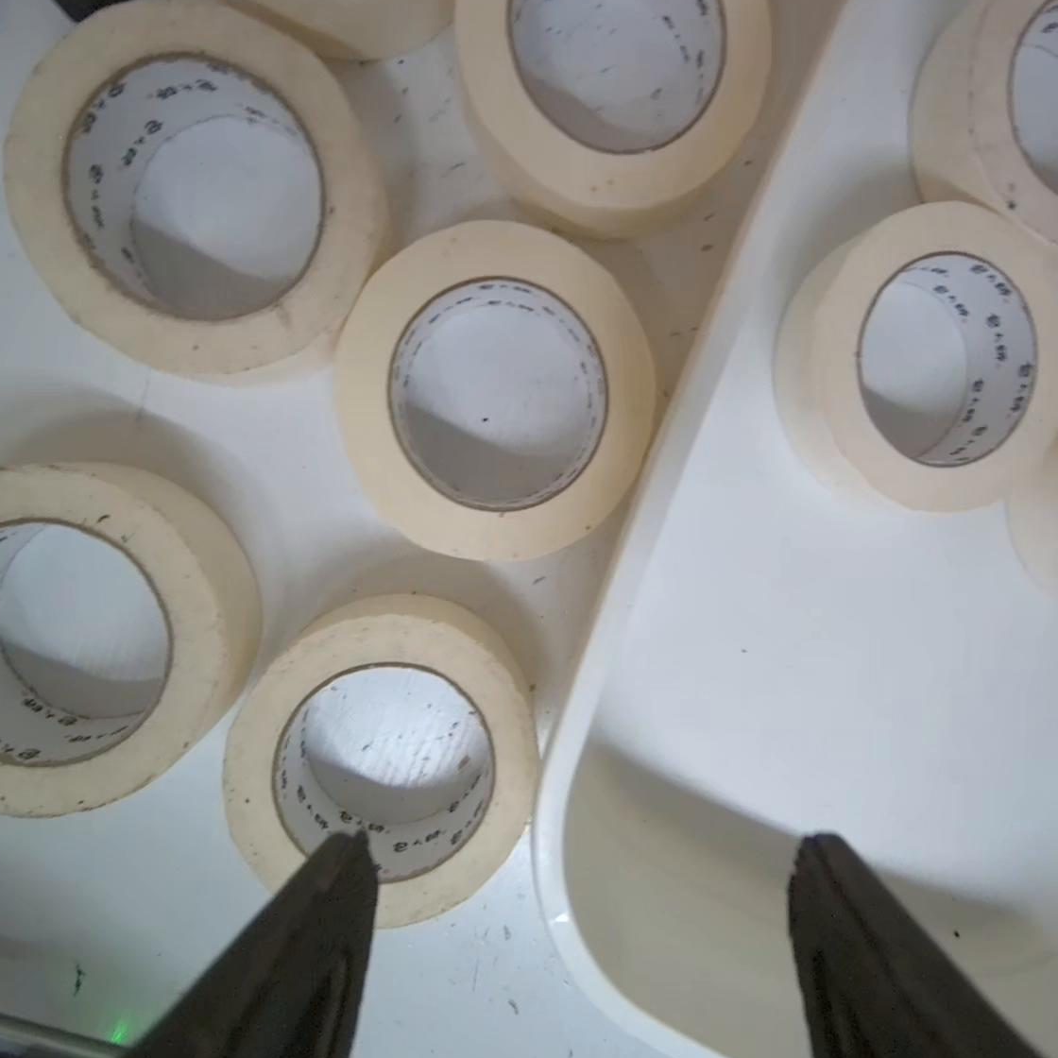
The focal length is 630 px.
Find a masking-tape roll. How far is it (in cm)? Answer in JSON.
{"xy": [0, 748], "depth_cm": 21.8}
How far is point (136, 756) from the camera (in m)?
0.222
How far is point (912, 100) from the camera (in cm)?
27.9
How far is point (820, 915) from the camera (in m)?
0.085
